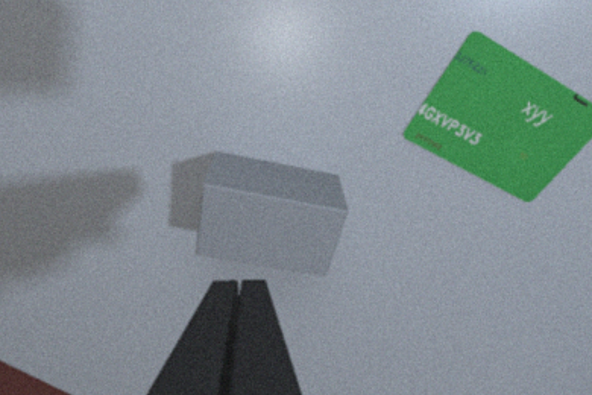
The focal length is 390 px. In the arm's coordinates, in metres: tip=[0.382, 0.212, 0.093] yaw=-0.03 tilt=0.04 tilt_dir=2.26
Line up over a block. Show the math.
Block: at (270, 214)
Going straight down, the gripper lands at: (264, 142)
Offset right in the image ≈ 0.005 m
Offset up in the image ≈ -0.020 m
Image right, in the arm's axes = (cos(yaw), sin(yaw)) = (cos(-0.03), sin(-0.03)) = (1.000, -0.030)
Image up, in the arm's axes = (-sin(yaw), cos(yaw)) = (0.030, 1.000)
Move = offset right * image right + offset up * image up = 0.005 * (1.000, -0.030) + (-0.020) * (0.030, 1.000) = (0.004, -0.020) m
New position = tip + move = (0.382, 0.212) + (0.004, -0.020) = (0.386, 0.192) m
Length of the move = sqrt(0.004^2 + (-0.020)^2) = 0.02040 m
Lined up before moving (within 0.02 m)? 0.02040 >= 0.02, so no
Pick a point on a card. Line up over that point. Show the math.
Card: at (504, 119)
Going straight down, the gripper lands at: (264, 142)
Offset right in the image ≈ 0.119 m
Offset up in the image ≈ 0.011 m
Image right, in the arm's axes = (cos(yaw), sin(yaw)) = (cos(-0.03), sin(-0.03)) = (1.000, -0.030)
Image up, in the arm's axes = (-sin(yaw), cos(yaw)) = (0.030, 1.000)
Move = offset right * image right + offset up * image up = 0.119 * (1.000, -0.030) + 0.011 * (0.030, 1.000) = (0.119, 0.007) m
New position = tip + move = (0.382, 0.212) + (0.119, 0.007) = (0.501, 0.219) m
Length of the move = sqrt(0.119^2 + 0.007^2) = 0.119 m
Lined up before moving (within 0.02 m)? 0.119 >= 0.02, so no
